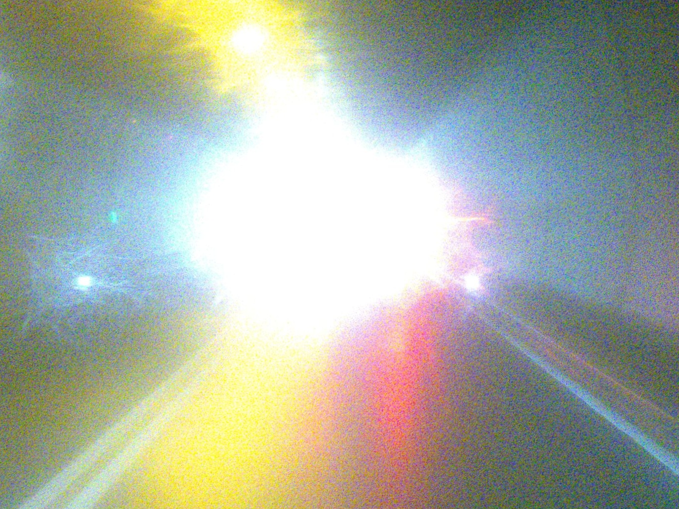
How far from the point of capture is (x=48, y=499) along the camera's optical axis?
890 cm

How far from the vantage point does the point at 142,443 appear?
36.8ft

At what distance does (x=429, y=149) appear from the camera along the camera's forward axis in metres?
26.8

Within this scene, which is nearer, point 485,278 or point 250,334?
point 250,334

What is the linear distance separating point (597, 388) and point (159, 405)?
3669 millimetres

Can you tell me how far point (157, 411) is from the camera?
12.8 m

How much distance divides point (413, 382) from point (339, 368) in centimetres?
119

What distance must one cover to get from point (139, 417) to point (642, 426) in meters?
3.59

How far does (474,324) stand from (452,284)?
2.37 ft

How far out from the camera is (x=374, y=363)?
26.8 m

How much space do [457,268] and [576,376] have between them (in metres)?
11.2

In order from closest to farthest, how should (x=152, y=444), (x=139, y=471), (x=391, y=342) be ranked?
(x=139, y=471)
(x=152, y=444)
(x=391, y=342)

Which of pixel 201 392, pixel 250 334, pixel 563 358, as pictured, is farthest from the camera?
pixel 250 334

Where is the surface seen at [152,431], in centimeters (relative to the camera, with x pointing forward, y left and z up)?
(1152, 126, -119)

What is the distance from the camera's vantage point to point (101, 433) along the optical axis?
34.2ft

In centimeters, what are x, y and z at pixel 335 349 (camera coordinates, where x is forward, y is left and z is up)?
(2673, 6, -148)

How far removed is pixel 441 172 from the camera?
26770mm

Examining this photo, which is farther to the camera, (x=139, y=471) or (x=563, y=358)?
(x=563, y=358)

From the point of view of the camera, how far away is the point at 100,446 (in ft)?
35.0

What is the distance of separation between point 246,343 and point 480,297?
8.38m

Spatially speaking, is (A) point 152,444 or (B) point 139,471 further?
(A) point 152,444

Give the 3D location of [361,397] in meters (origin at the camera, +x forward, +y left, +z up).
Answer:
(26.76, -0.35, -2.23)

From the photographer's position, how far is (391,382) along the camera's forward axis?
87.6 feet
